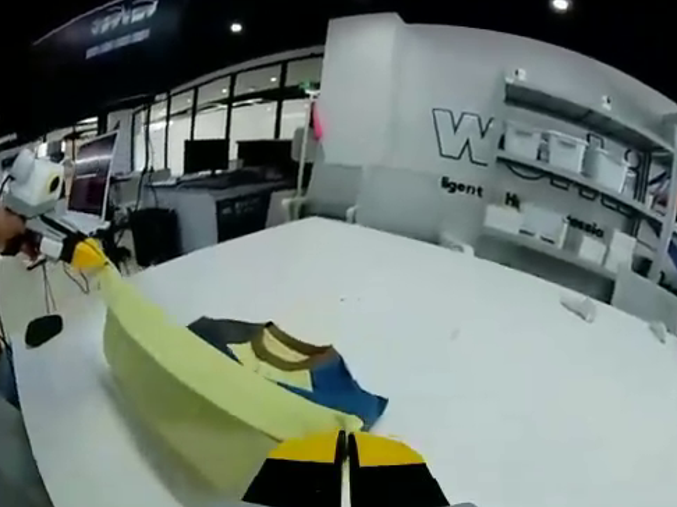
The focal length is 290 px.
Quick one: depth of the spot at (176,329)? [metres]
approximately 0.20 meters
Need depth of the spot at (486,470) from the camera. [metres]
approximately 0.23 meters
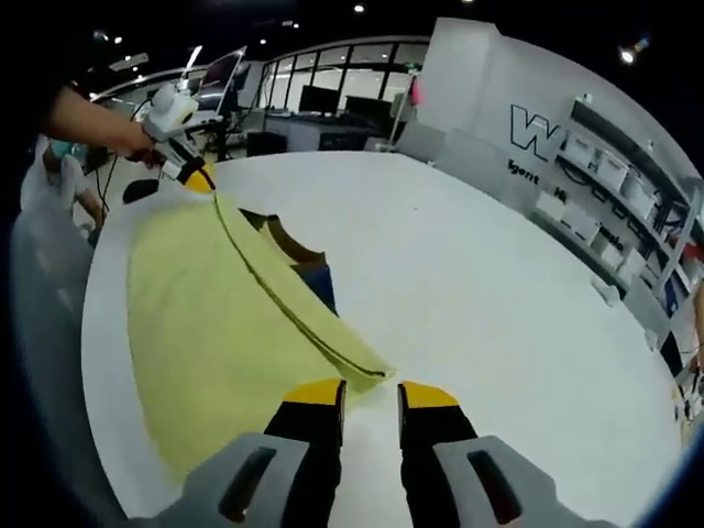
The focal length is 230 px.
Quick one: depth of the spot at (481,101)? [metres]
approximately 1.70 meters
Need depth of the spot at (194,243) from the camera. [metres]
approximately 0.24 meters
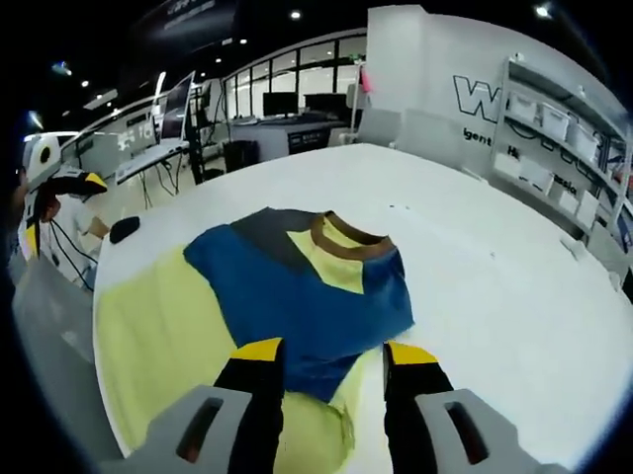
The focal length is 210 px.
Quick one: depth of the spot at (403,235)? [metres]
approximately 0.34 meters
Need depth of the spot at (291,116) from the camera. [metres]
approximately 2.58 meters
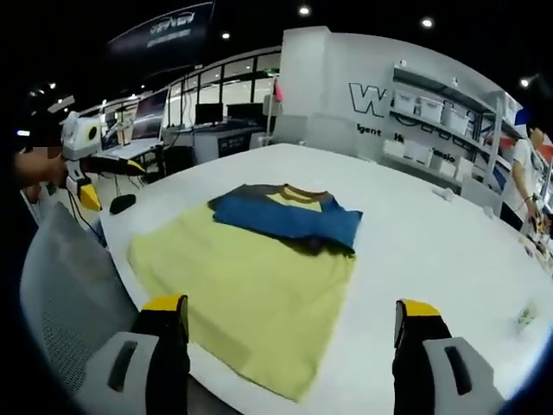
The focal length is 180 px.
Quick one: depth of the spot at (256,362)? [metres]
approximately 0.15 meters
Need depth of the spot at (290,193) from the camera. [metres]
approximately 0.49 meters
